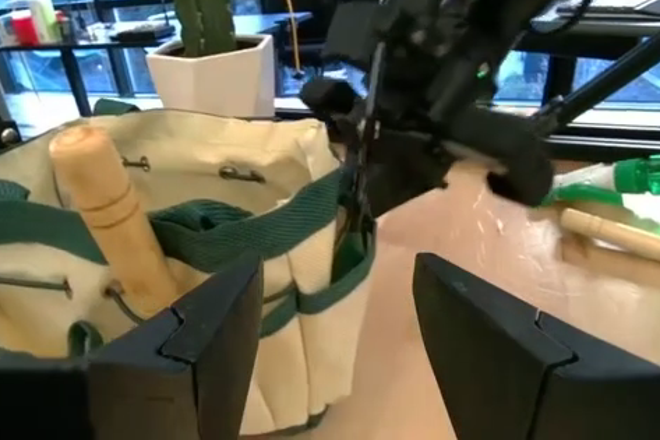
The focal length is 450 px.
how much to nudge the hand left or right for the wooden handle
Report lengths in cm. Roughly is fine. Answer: 7 left
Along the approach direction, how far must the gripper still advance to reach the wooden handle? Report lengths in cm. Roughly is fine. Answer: 3
